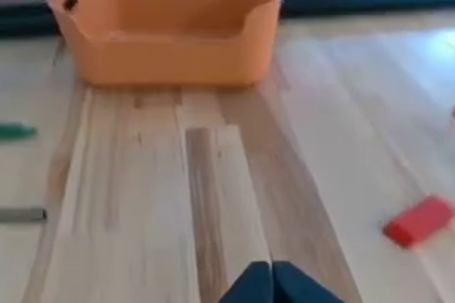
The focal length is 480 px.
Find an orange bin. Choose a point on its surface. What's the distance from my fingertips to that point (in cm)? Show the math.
Where the fingertips would meet: at (274, 280), depth ≈ 10.9 cm
Orange bin: at (166, 19), depth ≈ 52.0 cm
Forward = object depth - fingertip depth = 52.0 - 10.9 = 41.1 cm
Right of the fingertips ≈ -7.8 cm
Down from the fingertips ≈ -21.2 cm
Total distance = √(forward² + right² + down²) = √(41.1² + (-7.8)² + (-21.2)²) = 46.9 cm
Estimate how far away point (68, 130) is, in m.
0.40
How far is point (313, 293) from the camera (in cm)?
8.7
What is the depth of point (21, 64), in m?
0.50
